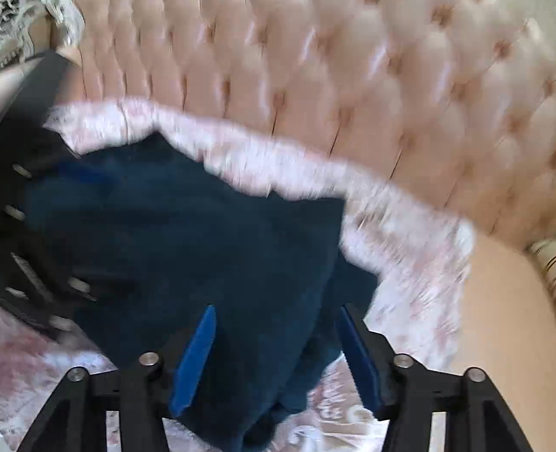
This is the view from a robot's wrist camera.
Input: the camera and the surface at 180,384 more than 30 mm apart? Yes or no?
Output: Yes
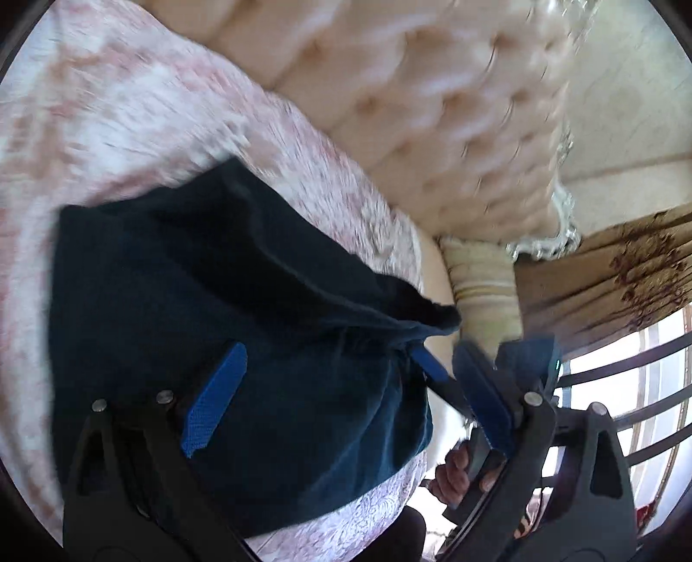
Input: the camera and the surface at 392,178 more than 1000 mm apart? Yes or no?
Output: No
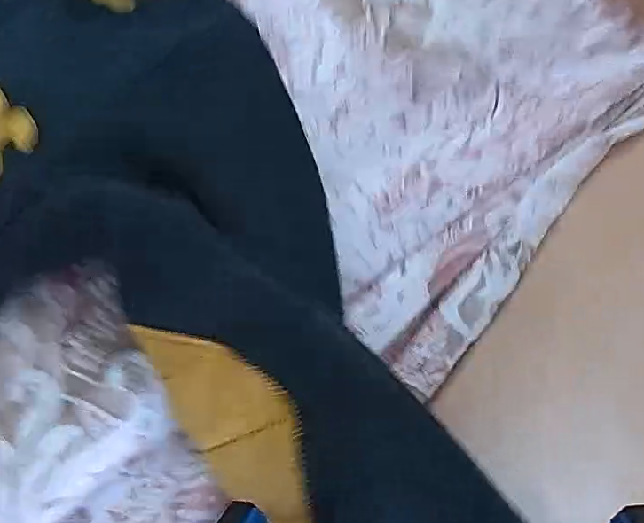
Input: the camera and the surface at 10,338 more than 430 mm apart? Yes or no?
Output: No
